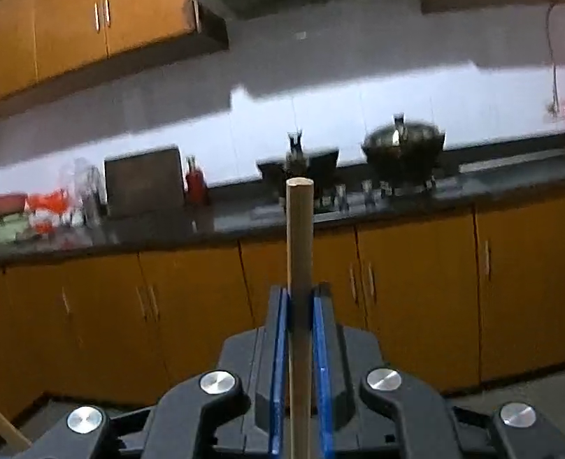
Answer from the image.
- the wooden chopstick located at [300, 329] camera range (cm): 12
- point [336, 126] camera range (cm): 184
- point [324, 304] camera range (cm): 11
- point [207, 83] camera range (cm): 191
